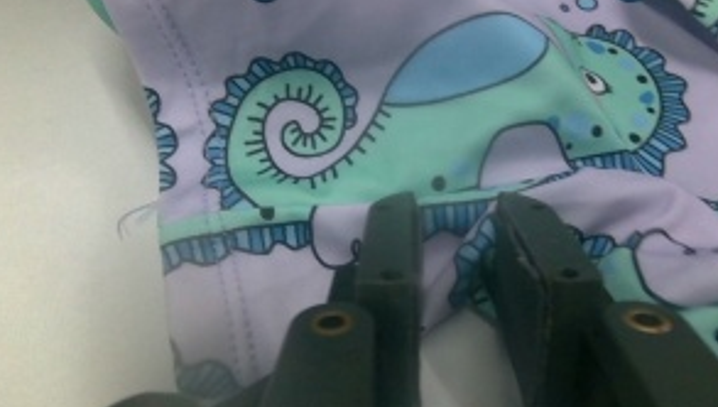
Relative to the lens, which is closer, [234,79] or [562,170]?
[562,170]

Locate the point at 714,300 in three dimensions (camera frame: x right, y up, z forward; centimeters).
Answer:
(5.7, -1.6, 8.0)

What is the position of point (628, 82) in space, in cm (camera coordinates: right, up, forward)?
(6.0, 2.7, 11.2)

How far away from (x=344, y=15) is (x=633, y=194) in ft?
0.218

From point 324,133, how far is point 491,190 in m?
0.036

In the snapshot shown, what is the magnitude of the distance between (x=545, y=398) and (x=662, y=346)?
0.018m

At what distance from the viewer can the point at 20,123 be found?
148mm

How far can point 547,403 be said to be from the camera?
0.236ft

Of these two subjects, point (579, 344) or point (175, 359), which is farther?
point (175, 359)

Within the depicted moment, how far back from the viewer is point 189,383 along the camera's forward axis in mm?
90

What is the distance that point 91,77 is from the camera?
0.153 m

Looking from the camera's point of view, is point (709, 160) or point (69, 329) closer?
point (709, 160)

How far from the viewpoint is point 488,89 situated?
0.105m

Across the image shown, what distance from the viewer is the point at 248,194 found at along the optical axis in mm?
103

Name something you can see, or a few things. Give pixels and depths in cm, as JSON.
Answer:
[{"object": "cloth", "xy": [479, 47], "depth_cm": 10.7}]

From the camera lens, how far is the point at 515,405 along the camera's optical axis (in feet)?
0.283

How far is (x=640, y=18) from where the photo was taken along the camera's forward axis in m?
0.134
